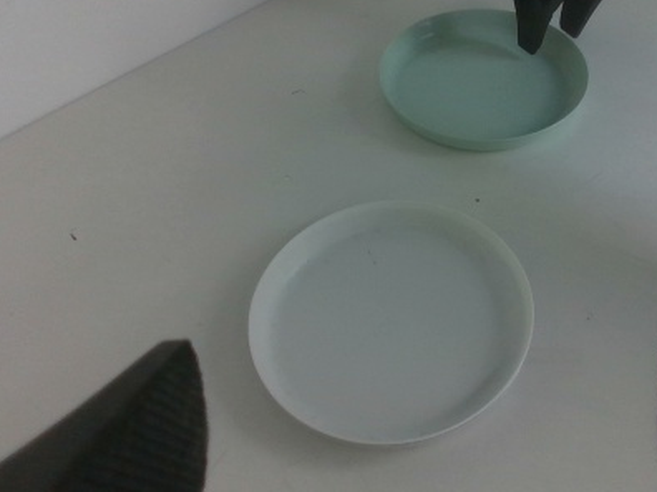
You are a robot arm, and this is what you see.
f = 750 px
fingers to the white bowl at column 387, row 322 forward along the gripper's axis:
34.7 centimeters.
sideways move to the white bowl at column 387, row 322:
Left: 2.2 centimeters.
